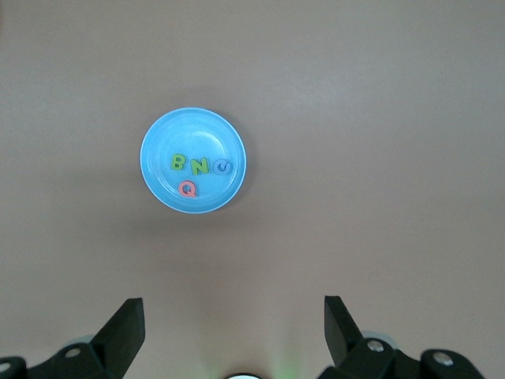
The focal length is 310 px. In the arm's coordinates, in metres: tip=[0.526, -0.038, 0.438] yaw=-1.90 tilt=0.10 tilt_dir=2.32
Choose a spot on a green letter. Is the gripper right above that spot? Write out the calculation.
Green letter: at (197, 166)
Where the gripper would land: (256, 175)
Error right in the picture ≈ -0.113 m
Error up in the picture ≈ 0.022 m
Picture right, in the arm's axes = (cos(yaw), sin(yaw)) = (cos(-1.90), sin(-1.90)) = (-0.323, -0.946)
Picture up, in the arm's axes = (-sin(yaw), cos(yaw)) = (0.946, -0.323)
Move = error right × picture right + error up × picture up = -0.113 × (-0.323, -0.946) + 0.022 × (0.946, -0.323) = (0.057, 0.100) m
Goal = tip + move = (0.526, -0.038) + (0.057, 0.100) = (0.583, 0.062) m
Distance to move = √(0.057² + 0.100²) = 0.115 m
Lined up (within 0.02 m)? 0.115 ≥ 0.02, so no
